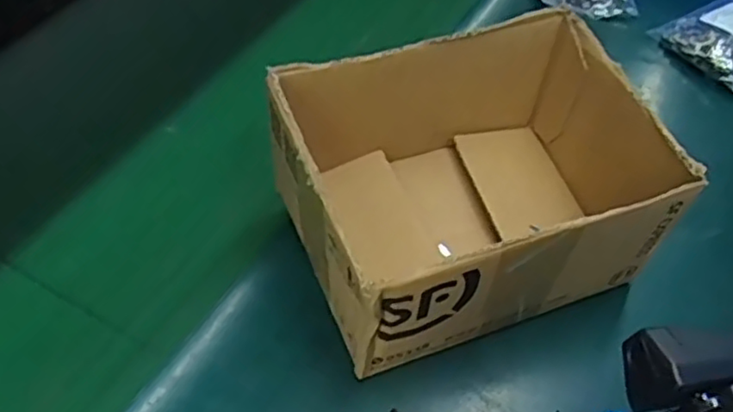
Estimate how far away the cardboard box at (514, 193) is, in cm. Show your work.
Endpoints: (326, 303), (704, 165)
Actual span ~ 24.2 cm
Span in the image = sqrt((704 - 326)**2 + (303 - 165)**2) = 402 px
Focal length ~ 650 px
Depth = focal length * actual span / span in the image = 650 * 24.2 / 402 = 39.1 cm
